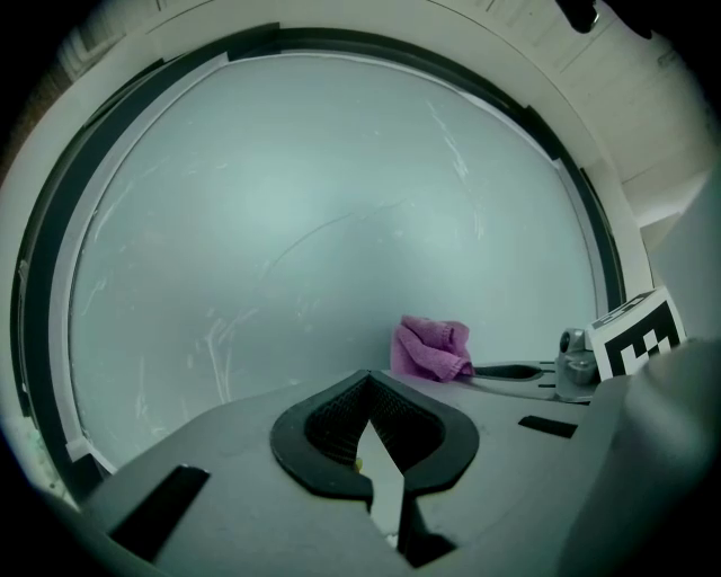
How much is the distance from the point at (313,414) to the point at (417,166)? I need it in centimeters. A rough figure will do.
31 centimeters
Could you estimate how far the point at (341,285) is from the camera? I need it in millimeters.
173 millimeters
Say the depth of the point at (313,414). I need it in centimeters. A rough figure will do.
6 centimeters
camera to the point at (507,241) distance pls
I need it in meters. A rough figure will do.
0.24 meters
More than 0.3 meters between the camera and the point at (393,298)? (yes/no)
no
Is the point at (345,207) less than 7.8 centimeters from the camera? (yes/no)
no
